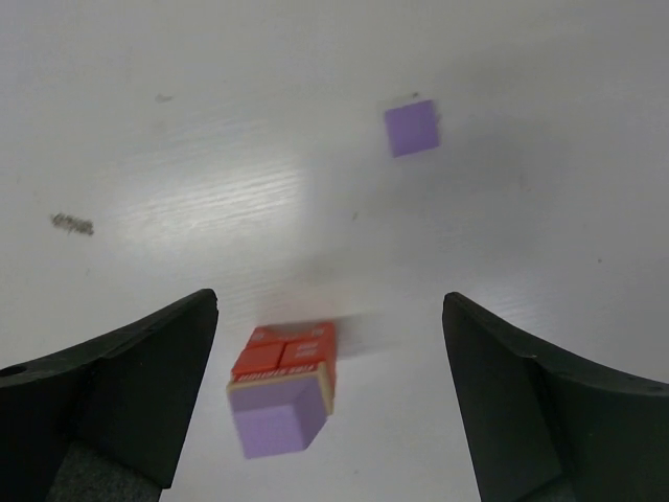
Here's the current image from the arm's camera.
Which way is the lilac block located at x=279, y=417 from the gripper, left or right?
left
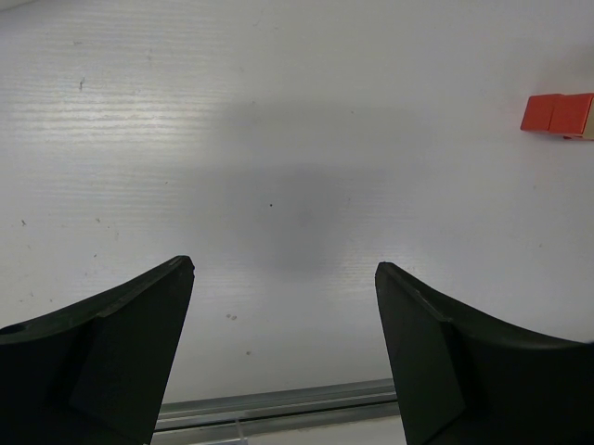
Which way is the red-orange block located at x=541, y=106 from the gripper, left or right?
right
